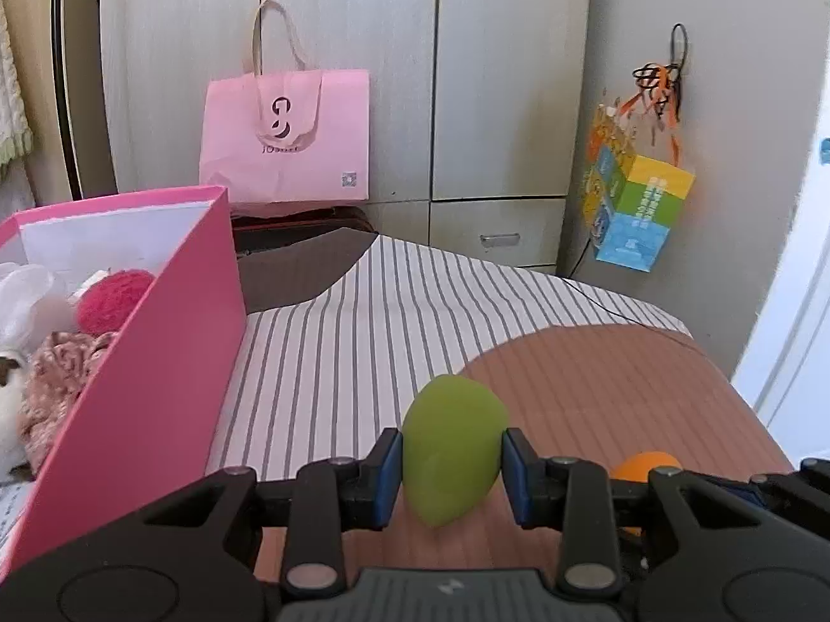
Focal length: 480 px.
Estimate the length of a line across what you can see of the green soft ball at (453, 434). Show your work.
Actual size ≈ 5.1 cm
Endpoints: (436, 526), (464, 377)
Size in pixels = √((464 − 436)² + (526 − 377)²) = 152 px
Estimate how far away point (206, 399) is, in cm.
23.7
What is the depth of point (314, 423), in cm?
26.3
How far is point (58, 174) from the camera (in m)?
0.82
